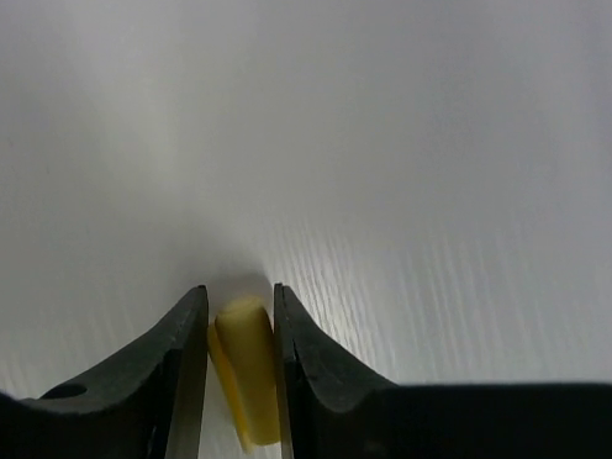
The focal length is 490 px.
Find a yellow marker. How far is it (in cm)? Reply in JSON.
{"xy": [238, 334], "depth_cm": 12.9}
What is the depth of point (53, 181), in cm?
13.7
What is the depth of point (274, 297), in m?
0.136
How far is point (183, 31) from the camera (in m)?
0.141
